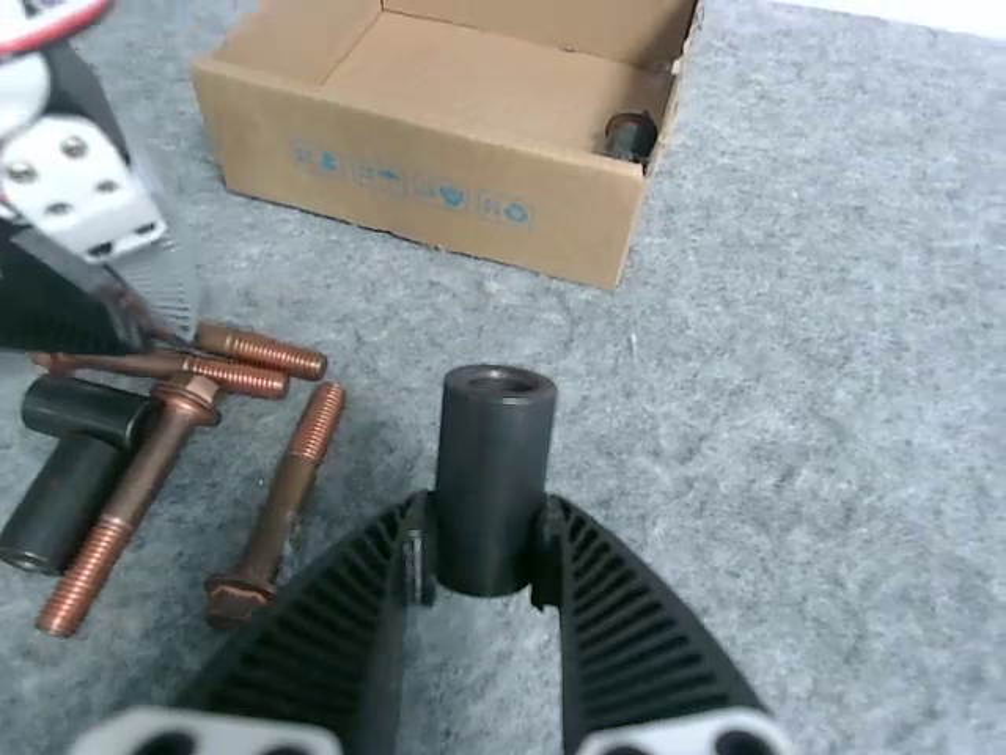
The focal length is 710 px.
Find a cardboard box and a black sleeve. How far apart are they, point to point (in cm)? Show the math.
Cardboard box: pixel (425, 173), depth ~ 22.8 cm
Black sleeve: pixel (497, 456), depth ~ 10.5 cm
Difference in the image plane ~ 8.2 cm
Depth difference = 22.8 - 10.5 = 12.3 cm
Distance = sqrt(difference in the image plane**2 + depth difference**2) = sqrt(8.2**2 + 12.3**2) = 14.8 cm
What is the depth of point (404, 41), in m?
0.33
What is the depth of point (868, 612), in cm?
18.5
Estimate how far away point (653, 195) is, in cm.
28.1
